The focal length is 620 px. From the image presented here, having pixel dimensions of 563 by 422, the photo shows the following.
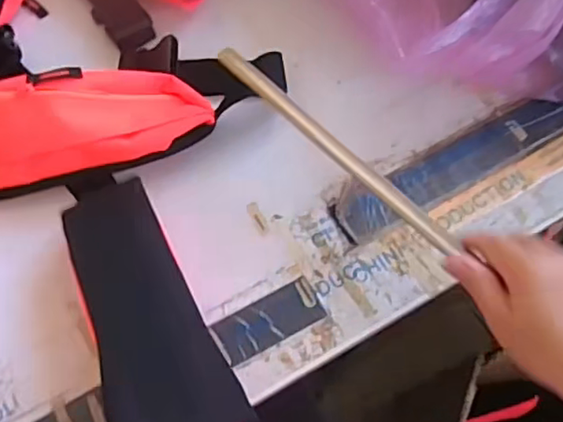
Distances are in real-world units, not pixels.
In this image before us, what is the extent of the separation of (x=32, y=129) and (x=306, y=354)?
289 millimetres

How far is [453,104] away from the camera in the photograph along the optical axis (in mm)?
583

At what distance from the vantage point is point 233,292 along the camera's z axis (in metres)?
0.504

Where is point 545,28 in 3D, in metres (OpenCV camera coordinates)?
(0.205, -0.142, 0.491)

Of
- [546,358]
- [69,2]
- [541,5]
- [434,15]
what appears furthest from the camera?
[69,2]

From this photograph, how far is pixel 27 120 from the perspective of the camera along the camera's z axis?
0.499 m

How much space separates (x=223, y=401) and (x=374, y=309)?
0.495 ft

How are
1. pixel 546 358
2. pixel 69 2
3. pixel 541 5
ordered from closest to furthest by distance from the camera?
pixel 546 358 < pixel 541 5 < pixel 69 2

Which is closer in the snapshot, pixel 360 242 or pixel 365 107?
pixel 360 242

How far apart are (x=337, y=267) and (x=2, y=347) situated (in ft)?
0.915

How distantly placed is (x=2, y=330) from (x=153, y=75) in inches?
9.88

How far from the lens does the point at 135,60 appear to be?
0.571 metres

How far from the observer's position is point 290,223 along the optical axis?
53.2cm

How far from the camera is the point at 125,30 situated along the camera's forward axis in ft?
1.936

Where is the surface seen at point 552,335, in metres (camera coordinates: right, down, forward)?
(0.168, 0.078, 0.394)

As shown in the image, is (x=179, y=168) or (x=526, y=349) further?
(x=179, y=168)

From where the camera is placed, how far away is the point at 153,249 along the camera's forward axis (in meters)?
0.469

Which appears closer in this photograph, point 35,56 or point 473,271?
point 473,271

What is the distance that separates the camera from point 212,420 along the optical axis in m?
0.419

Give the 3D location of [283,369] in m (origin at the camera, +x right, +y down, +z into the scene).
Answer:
(0.001, 0.124, 0.484)

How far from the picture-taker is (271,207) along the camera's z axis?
0.537 metres

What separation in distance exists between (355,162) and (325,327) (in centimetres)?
13.4

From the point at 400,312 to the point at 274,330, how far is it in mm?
103
